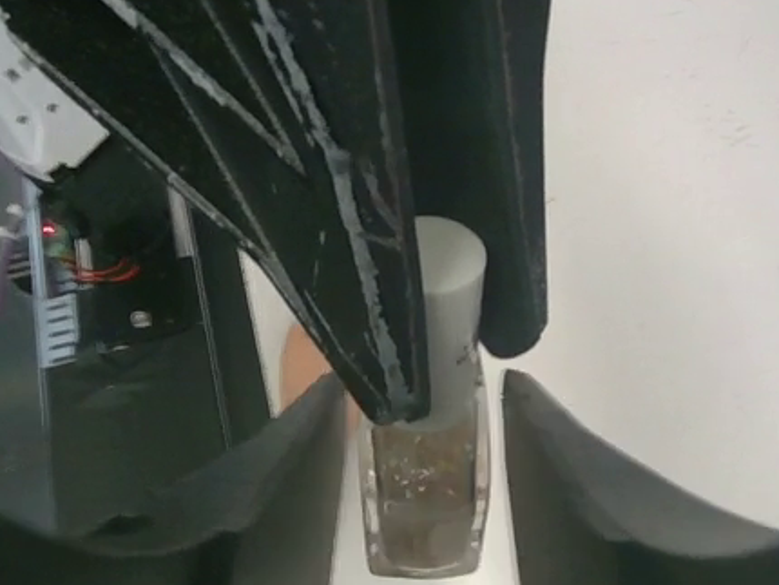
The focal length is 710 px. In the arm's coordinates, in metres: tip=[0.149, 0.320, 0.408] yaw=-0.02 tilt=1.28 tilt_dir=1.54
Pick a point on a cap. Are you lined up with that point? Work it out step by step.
Cap: at (452, 278)
Spot straight below the gripper: (423, 387)
Gap right in the picture ~ 0.001 m
Gap up in the picture ~ -0.005 m (measured parallel to the ground, though from here the point appears above the landing spot)
Picture right, in the arm's axes = (cos(yaw), sin(yaw)) = (cos(-0.02), sin(-0.02)) = (1.000, -0.020)
Picture up, in the arm's axes = (-sin(yaw), cos(yaw)) = (0.020, 1.000)
Move = gap right * picture right + gap up * picture up = 0.001 * (1.000, -0.020) + (-0.005) * (0.020, 1.000) = (0.001, -0.005) m
Goal = tip + move = (0.149, 0.320) + (0.001, -0.005) = (0.150, 0.315) m
Length of the move = sqrt(0.001**2 + (-0.005)**2) = 0.005 m
Lined up (within 0.02 m)? 0.005 < 0.02, so yes
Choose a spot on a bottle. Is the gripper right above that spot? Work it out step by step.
Bottle: at (424, 504)
Spot straight below the gripper: (423, 387)
Gap right in the picture ~ 0.000 m
Gap up in the picture ~ -0.027 m
Picture right, in the arm's axes = (cos(yaw), sin(yaw)) = (cos(-0.02), sin(-0.02)) = (1.000, -0.020)
Picture up, in the arm's axes = (-sin(yaw), cos(yaw)) = (0.020, 1.000)
Move = gap right * picture right + gap up * picture up = 0.000 * (1.000, -0.020) + (-0.027) * (0.020, 1.000) = (-0.001, -0.027) m
Goal = tip + move = (0.149, 0.320) + (-0.001, -0.027) = (0.148, 0.293) m
Length of the move = sqrt((-0.001)**2 + (-0.027)**2) = 0.027 m
Lined up (within 0.02 m)? 0.027 >= 0.02, so no
